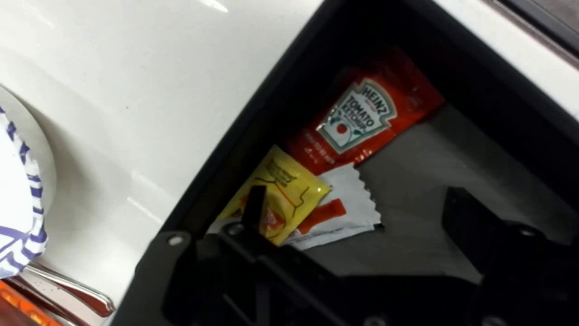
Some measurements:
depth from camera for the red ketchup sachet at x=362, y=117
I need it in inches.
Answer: ~6.1 in
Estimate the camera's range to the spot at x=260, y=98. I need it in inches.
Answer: ~4.6 in
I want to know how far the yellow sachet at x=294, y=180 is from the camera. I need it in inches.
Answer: ~6.5 in
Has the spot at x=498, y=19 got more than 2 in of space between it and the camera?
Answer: yes
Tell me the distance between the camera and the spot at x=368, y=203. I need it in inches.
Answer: ~6.6 in
